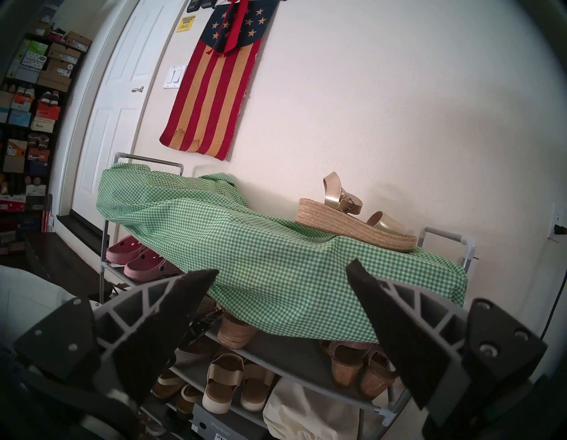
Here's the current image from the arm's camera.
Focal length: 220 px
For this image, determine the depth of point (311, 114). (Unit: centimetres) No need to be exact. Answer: 69
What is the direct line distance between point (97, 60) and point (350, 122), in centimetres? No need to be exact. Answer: 185
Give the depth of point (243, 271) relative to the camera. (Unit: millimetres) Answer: 359
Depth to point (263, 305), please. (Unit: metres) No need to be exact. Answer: 0.35
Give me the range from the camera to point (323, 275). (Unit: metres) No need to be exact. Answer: 0.31
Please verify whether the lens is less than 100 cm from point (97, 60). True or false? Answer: False.
